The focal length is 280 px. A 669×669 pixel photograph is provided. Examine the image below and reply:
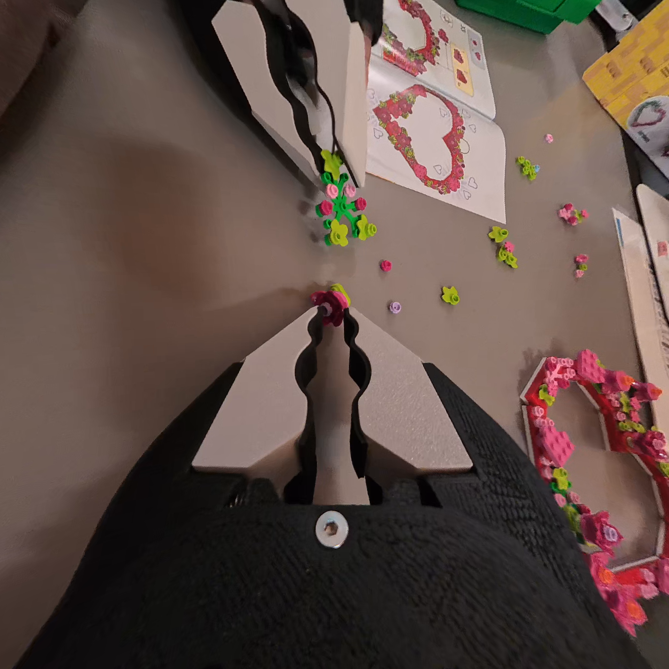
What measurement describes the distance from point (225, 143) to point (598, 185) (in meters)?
0.432

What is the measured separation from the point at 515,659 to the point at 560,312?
291 mm

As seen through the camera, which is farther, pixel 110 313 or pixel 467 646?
pixel 110 313

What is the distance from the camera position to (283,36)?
16.0cm

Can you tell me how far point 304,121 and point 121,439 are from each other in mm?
183

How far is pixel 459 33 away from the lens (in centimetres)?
30.1

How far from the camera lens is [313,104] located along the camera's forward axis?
20.2 cm

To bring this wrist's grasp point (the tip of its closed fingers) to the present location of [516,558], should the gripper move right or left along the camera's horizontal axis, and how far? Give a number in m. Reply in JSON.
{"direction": "right", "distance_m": 0.031}

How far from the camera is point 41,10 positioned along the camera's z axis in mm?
122

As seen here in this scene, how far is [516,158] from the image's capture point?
0.950ft

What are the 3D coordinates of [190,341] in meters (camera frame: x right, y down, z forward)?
(-0.070, 0.003, 0.137)

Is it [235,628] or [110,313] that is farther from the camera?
[110,313]

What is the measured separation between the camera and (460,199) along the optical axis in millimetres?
240

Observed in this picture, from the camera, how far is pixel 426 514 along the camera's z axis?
52 millimetres

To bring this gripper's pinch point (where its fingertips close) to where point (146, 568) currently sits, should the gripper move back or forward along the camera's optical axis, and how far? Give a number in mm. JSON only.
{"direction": "back", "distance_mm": 108}

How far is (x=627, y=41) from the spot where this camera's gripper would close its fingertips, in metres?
0.557

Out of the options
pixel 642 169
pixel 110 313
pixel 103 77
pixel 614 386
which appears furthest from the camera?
pixel 642 169

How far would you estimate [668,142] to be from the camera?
40.8 cm

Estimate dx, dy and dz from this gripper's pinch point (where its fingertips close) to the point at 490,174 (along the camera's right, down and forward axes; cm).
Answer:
(14.4, -13.4, 10.6)

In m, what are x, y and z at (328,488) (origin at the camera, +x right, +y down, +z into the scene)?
(-0.003, 0.080, 0.145)

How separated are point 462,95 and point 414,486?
1.170 feet

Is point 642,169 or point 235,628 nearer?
point 235,628

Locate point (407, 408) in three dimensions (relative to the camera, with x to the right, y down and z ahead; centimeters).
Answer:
(2.0, 2.1, 7.9)

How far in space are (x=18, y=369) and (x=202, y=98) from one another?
17.3 centimetres

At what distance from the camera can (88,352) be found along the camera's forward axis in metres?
0.121

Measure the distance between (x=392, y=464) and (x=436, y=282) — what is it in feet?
0.552

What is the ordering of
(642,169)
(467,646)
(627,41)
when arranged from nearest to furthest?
(467,646), (627,41), (642,169)
